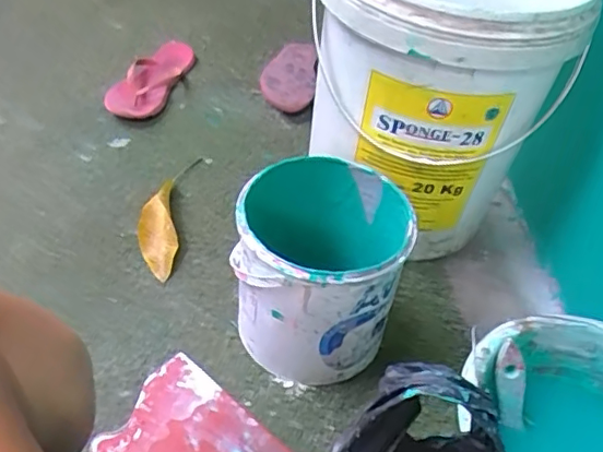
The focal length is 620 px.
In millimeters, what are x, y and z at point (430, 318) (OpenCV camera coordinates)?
(165, 118, 794)

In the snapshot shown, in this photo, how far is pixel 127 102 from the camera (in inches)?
40.35

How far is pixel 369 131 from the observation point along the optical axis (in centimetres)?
71.9

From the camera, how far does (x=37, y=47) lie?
1.180 metres

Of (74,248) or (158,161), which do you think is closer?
(74,248)

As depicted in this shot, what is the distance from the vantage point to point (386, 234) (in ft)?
2.351

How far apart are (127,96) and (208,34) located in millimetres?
317

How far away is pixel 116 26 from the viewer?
4.094 ft

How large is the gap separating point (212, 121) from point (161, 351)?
45.5 centimetres

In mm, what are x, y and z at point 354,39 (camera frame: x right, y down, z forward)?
(56, -198, 659)

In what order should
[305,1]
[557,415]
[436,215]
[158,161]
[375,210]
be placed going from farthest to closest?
[305,1] → [158,161] → [436,215] → [375,210] → [557,415]

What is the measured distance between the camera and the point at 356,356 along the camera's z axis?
67.5 cm

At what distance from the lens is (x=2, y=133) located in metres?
0.989

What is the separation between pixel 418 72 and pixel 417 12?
72 mm

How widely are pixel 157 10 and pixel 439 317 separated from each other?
0.892m

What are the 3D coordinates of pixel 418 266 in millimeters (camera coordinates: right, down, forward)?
(161, 56, 852)

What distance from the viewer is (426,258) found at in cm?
85.4

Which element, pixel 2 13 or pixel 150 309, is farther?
pixel 2 13

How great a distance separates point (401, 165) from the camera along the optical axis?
723mm

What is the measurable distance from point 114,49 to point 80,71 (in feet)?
0.283

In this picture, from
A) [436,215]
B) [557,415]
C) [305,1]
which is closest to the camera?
[557,415]

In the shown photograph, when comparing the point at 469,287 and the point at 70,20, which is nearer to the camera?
the point at 469,287

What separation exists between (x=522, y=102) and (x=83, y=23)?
3.119 feet
